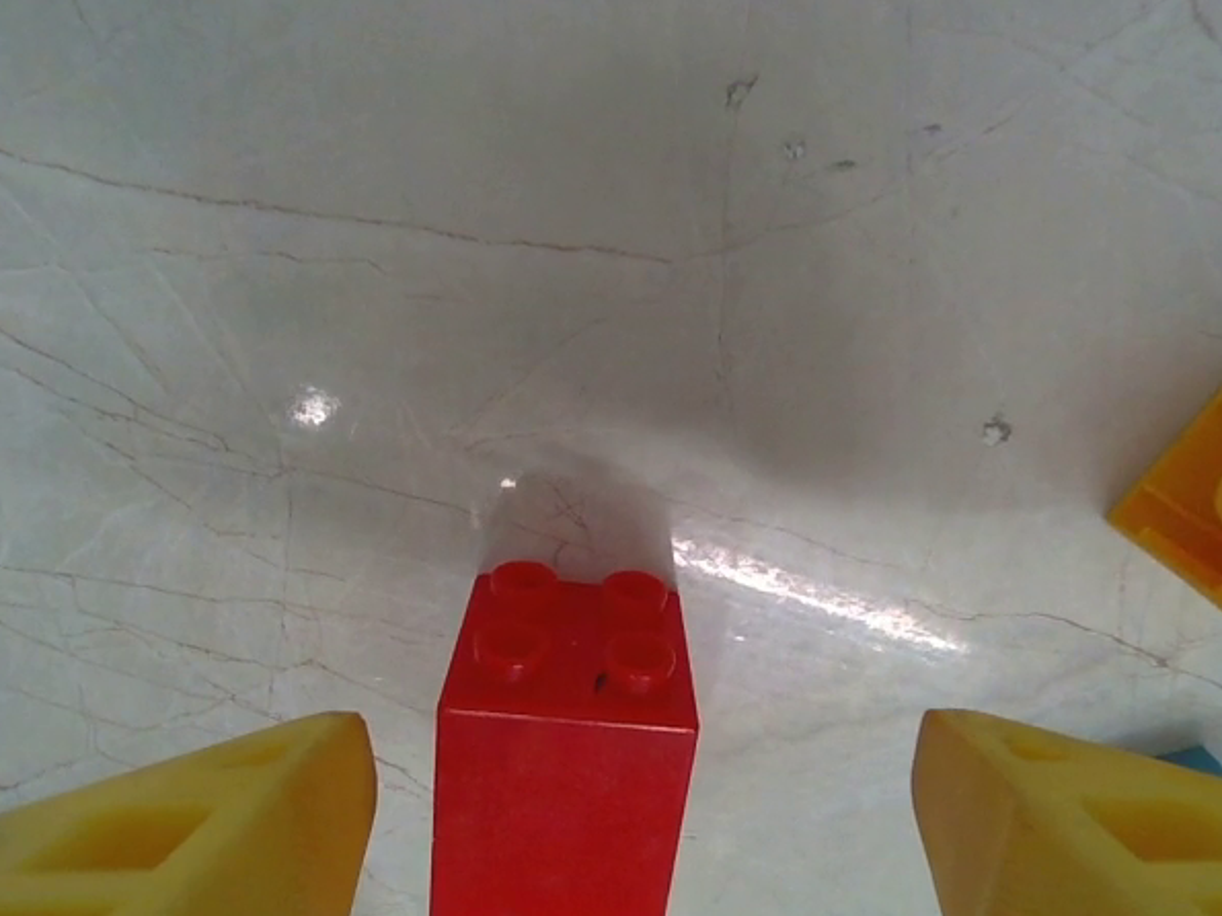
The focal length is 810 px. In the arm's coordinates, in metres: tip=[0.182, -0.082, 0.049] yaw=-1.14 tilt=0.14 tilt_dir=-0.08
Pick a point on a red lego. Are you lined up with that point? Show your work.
Red lego: pixel (567, 709)
Going straight down, the gripper lands at: (639, 734)
Error right in the image ≈ -0.008 m
Error up in the image ≈ 0.004 m
Image right, in the arm's axes = (cos(yaw), sin(yaw)) = (cos(-1.14), sin(-1.14)) = (0.418, -0.909)
Image up, in the arm's axes = (-sin(yaw), cos(yaw)) = (0.909, 0.418)
Move = error right · image right + error up · image up = -0.008 · (0.418, -0.909) + 0.004 · (0.909, 0.418) = (0.000, 0.009) m
Goal = tip + move = (0.182, -0.082) + (0.000, 0.009) = (0.182, -0.073) m
Length of the move = √(0.000² + 0.009²) = 0.009 m
Lined up (within 0.02 m)? 0.009 < 0.02, so yes
